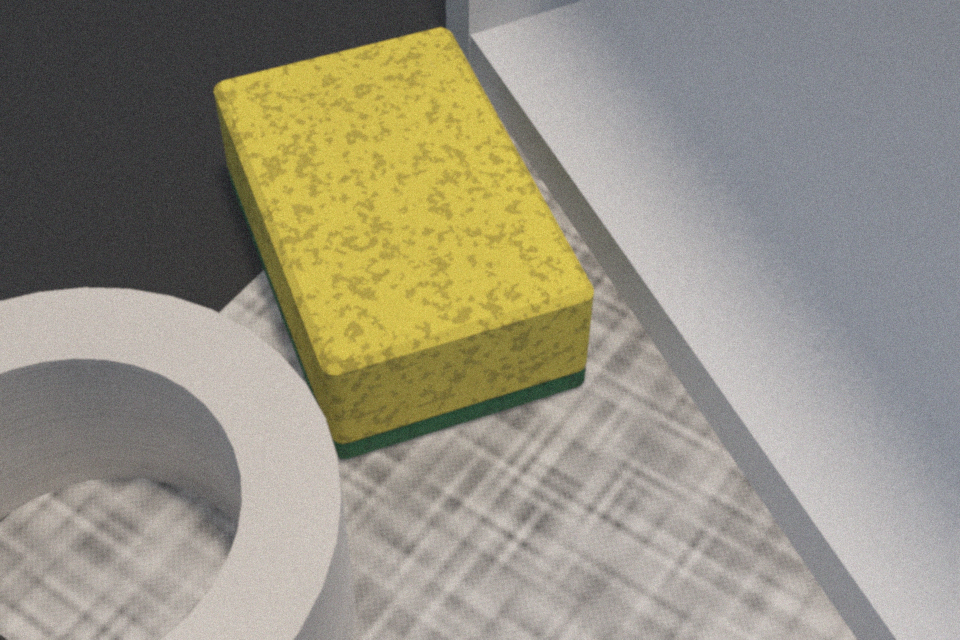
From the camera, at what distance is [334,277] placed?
34.3 centimetres

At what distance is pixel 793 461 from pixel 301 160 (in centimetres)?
14.1

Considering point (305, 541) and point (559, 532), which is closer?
point (305, 541)

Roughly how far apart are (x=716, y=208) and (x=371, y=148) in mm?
93

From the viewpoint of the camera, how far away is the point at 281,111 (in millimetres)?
378

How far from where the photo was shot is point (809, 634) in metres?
0.33

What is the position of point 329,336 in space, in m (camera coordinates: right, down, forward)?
(-0.034, 0.004, 0.332)

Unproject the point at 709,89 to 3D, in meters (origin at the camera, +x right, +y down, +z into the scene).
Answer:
(0.065, -0.066, 0.415)

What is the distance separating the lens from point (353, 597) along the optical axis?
0.33m

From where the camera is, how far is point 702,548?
0.34 m

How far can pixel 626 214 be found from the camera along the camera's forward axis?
38.5 cm

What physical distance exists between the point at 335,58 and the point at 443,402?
102 millimetres

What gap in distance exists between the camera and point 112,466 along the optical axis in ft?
1.15

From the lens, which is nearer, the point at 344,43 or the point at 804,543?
the point at 804,543

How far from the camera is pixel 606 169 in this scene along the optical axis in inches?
15.57

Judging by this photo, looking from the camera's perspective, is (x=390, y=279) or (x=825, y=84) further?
(x=825, y=84)

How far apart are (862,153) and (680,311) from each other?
0.256 ft
